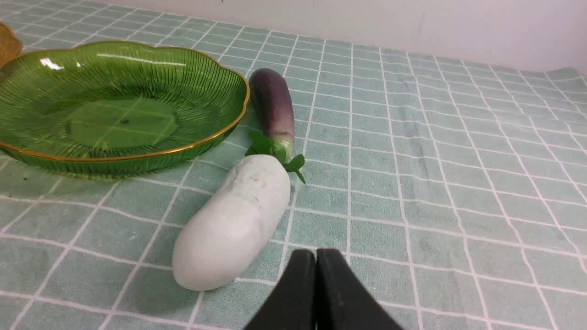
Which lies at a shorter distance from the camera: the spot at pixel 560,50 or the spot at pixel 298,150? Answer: spot at pixel 298,150
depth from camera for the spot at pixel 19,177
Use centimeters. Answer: 34
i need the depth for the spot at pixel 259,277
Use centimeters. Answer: 29
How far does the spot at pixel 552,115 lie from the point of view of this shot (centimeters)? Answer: 57
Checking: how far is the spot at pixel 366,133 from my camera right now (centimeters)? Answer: 47
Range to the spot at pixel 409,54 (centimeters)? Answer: 71
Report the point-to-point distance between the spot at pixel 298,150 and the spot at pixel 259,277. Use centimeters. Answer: 17
